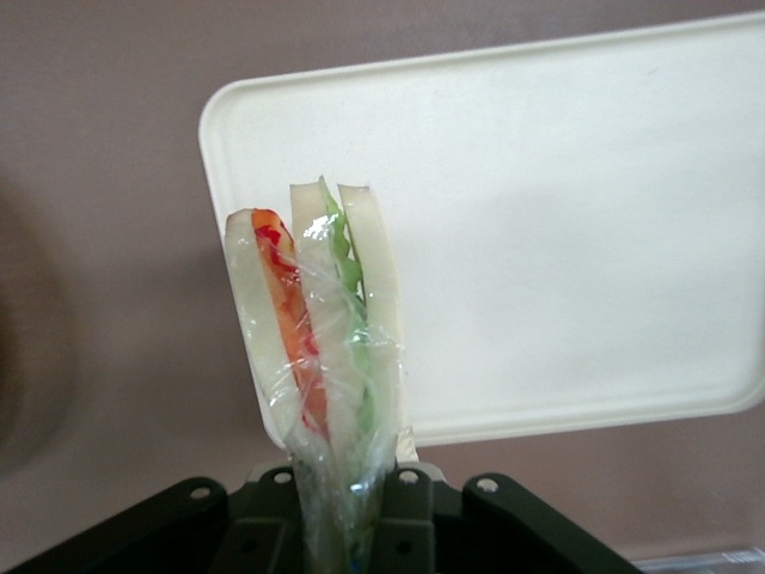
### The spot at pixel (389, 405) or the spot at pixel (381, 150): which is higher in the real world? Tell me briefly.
It's the spot at pixel (389, 405).

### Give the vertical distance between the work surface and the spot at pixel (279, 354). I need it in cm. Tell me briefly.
Its height is 17.8 cm.

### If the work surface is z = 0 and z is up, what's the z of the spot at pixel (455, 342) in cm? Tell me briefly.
Its height is 0.0 cm.

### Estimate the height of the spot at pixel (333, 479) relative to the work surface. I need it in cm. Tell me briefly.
It's 20.6 cm up.

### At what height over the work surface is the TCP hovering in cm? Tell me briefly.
I'd estimate 16.8 cm.

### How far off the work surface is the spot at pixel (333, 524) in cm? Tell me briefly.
Its height is 21.4 cm.

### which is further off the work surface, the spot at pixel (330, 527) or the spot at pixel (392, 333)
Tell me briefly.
It's the spot at pixel (330, 527).

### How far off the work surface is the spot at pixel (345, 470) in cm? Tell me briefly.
It's 20.5 cm up.

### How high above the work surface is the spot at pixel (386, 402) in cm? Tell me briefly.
Its height is 18.7 cm.

